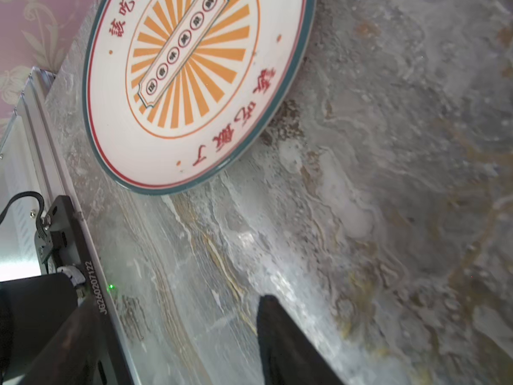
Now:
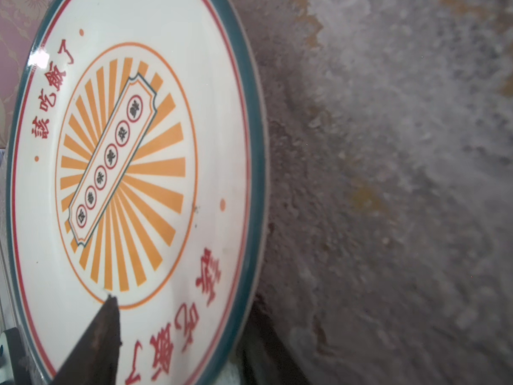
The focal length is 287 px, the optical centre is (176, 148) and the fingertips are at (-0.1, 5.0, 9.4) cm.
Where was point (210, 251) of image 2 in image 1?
[266, 69]
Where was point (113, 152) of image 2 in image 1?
[187, 35]
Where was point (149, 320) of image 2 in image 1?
[212, 131]
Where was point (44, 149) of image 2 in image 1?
[118, 45]
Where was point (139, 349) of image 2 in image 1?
[203, 148]
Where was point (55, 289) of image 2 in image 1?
[124, 140]
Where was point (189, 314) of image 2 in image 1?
[248, 108]
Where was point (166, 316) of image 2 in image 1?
[227, 121]
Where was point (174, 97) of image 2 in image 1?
out of view
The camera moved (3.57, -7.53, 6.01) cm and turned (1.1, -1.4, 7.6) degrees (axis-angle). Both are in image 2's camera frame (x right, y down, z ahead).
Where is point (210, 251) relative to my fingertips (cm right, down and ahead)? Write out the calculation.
Same point in image 1: (266, 69)
Lens distortion: small, but non-square pixels can throw off triangulation
Depth ≈ 9.4 cm
Right of the camera ≈ 1.1 cm
Down from the camera ≈ 3.2 cm
From the fingertips = (right, down, depth) - fingertips = (1.1, 3.2, 9.4) - (-0.1, 5.0, 9.4) = (1.2, -1.8, 0.0) cm
Between the fingers? maybe
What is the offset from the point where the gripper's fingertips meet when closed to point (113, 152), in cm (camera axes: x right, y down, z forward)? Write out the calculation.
Same point in image 1: (187, 35)
Lens distortion: small, but non-square pixels can throw off triangulation
Depth ≈ 14.9 cm
Right of the camera = (x - centre x) · depth / focal length = (113 - 176) · 14.9 / 287 = -3.3 cm
Down from the camera = (y - centre y) · depth / focal length = (152 - 148) · 14.9 / 287 = 0.2 cm
From the fingertips = (right, down, depth) - fingertips = (-3.3, 0.2, 14.9) - (-0.1, 5.0, 9.4) = (-3.2, -4.8, 5.5) cm
Between the fingers? no
